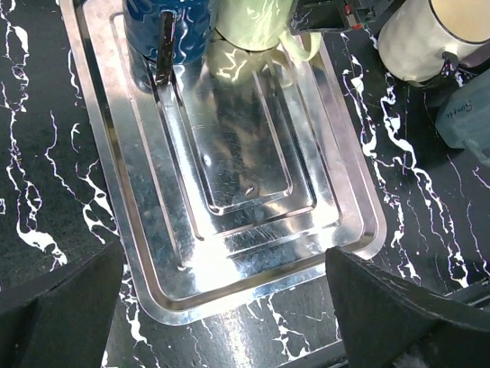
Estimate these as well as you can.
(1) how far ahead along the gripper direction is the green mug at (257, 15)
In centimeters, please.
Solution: 26.7 centimeters
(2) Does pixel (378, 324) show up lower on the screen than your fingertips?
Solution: yes
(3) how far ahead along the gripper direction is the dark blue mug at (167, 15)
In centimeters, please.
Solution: 21.3 centimeters
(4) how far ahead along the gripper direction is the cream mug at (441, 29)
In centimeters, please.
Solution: 26.0 centimeters
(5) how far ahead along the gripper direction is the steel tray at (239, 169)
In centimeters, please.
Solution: 17.4 centimeters
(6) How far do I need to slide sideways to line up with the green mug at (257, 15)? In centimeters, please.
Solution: 2.5 centimeters to the right
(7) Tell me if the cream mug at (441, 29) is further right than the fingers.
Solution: yes
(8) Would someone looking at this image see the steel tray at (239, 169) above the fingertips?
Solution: yes
